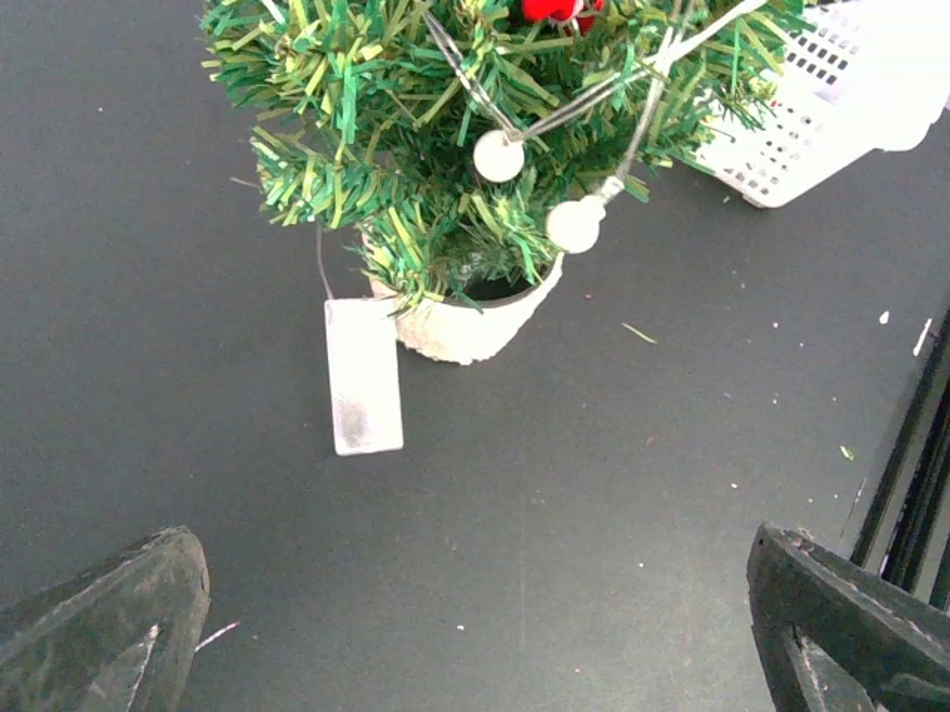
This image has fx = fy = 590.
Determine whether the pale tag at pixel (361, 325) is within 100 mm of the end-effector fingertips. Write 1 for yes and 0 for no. 0
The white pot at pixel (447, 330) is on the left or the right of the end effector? Left, judging by the image.
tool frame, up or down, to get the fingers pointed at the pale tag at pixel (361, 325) Shift down.
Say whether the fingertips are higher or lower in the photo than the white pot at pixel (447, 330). In the photo, the fingertips appear lower than the white pot at pixel (447, 330).
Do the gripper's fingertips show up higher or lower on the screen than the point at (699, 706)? The gripper's fingertips are higher in the photo.
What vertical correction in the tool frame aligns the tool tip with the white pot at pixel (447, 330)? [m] It's 0.040 m down.
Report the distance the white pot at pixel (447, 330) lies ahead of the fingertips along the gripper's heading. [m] Around 0.196 m forward.
